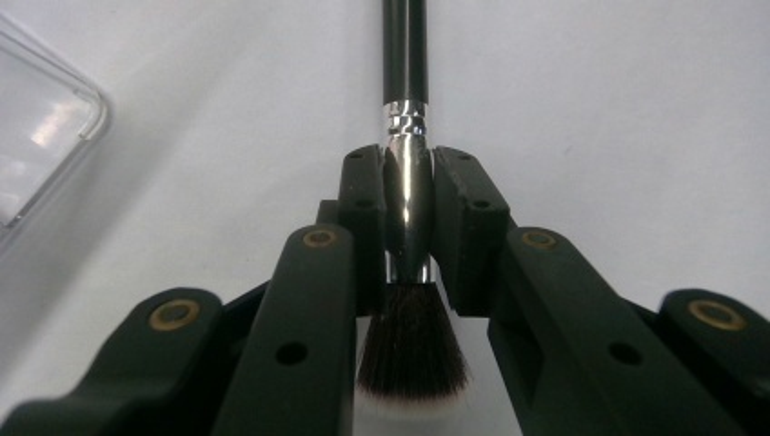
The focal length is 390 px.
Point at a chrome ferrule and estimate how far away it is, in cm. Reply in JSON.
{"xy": [407, 169], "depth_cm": 10.1}
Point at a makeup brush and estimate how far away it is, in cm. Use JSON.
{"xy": [413, 376], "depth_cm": 9.2}
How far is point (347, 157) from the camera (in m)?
0.107
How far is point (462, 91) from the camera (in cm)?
11.7
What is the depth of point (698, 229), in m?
0.118
